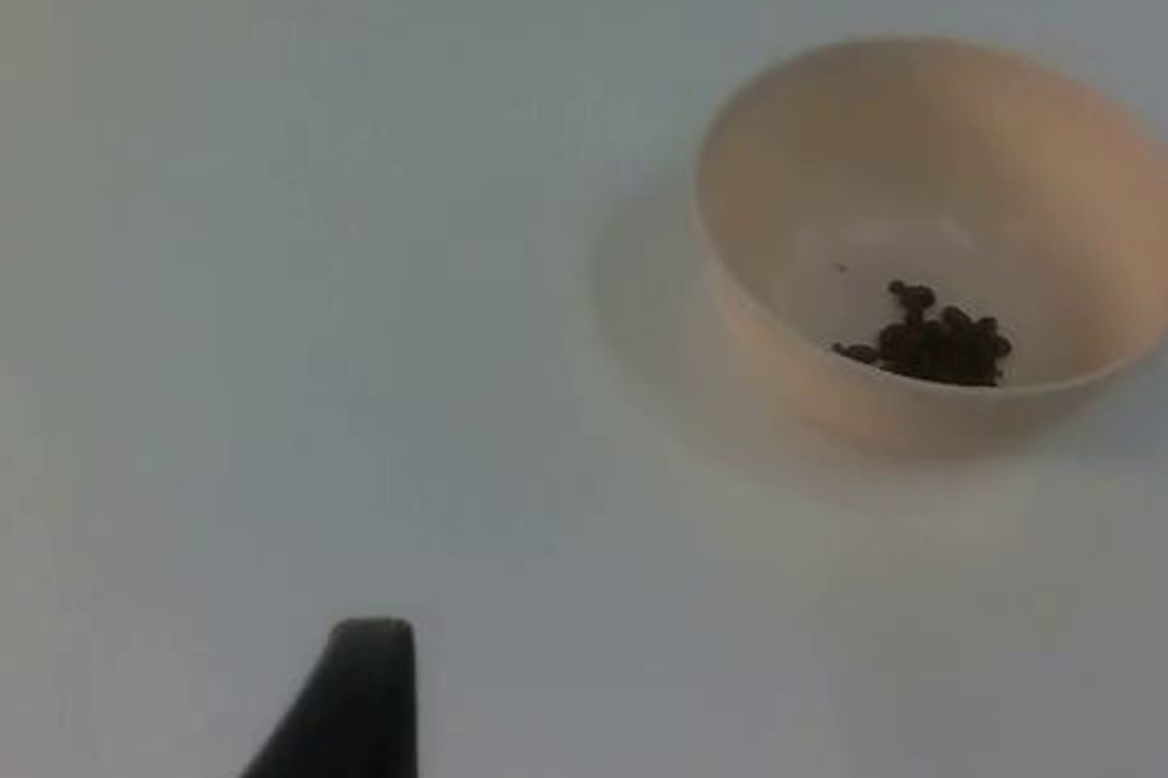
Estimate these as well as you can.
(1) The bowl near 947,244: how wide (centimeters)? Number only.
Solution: 14
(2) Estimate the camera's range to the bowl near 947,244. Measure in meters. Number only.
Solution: 0.52
